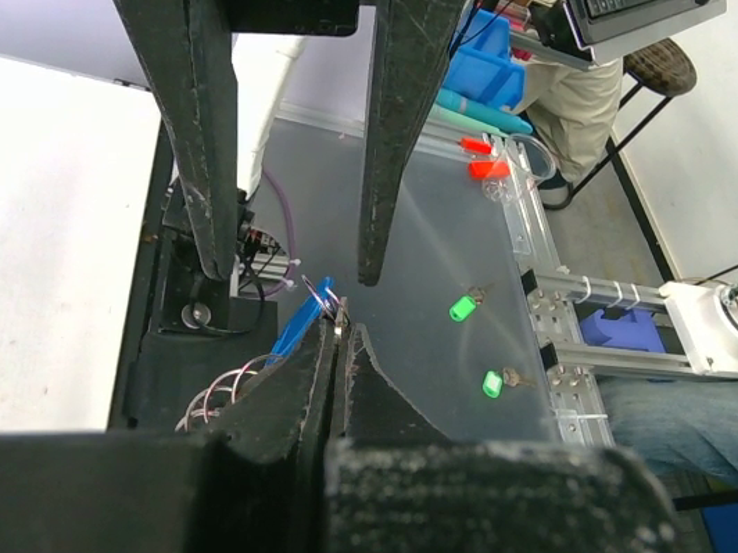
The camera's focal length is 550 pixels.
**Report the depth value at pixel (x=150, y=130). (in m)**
0.688 m

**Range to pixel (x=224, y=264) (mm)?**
141 mm

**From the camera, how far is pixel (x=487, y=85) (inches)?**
39.5 in

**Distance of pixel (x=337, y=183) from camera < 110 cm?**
yes

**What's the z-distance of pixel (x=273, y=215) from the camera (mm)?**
694 mm

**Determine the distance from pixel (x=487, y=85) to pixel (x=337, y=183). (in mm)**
418 mm

